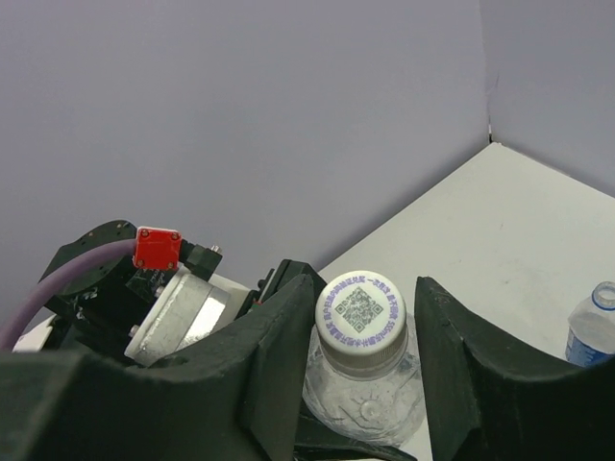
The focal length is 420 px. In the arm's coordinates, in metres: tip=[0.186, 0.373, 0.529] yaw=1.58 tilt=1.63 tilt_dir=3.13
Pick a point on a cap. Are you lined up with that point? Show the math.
Cap: at (360, 314)
Where the gripper would land if it went straight down: (362, 280)
Error right in the picture: about 0.002 m
Error up in the picture: about -0.019 m
Picture right, in the arm's axes = (cos(yaw), sin(yaw)) = (cos(1.58), sin(1.58)) = (-0.009, 1.000)
Picture up, in the arm's axes = (-sin(yaw), cos(yaw)) = (-1.000, -0.009)
Move = error right * picture right + error up * picture up = 0.002 * (-0.009, 1.000) + (-0.019) * (-1.000, -0.009) = (0.019, 0.002) m
Goal = tip + move = (0.186, 0.373) + (0.019, 0.002) = (0.205, 0.375) m
Length of the move = sqrt(0.019^2 + 0.002^2) = 0.019 m
Lined up (within 0.02 m)? 0.019 < 0.02, so yes
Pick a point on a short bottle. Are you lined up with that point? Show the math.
Short bottle: at (602, 319)
Where the gripper would land if it went straight down: (362, 280)
Error right in the picture: about 0.179 m
Error up in the picture: about 0.148 m (measured in the arm's xy plane; from this camera angle, the point appears below the landing spot)
Picture right, in the arm's axes = (cos(yaw), sin(yaw)) = (cos(1.58), sin(1.58)) = (-0.009, 1.000)
Picture up, in the arm's axes = (-sin(yaw), cos(yaw)) = (-1.000, -0.009)
Move = error right * picture right + error up * picture up = 0.179 * (-0.009, 1.000) + 0.148 * (-1.000, -0.009) = (-0.150, 0.178) m
Goal = tip + move = (0.186, 0.373) + (-0.150, 0.178) = (0.036, 0.551) m
Length of the move = sqrt((-0.150)^2 + 0.178^2) = 0.233 m
Lined up (within 0.02 m)? 0.233 >= 0.02, so no
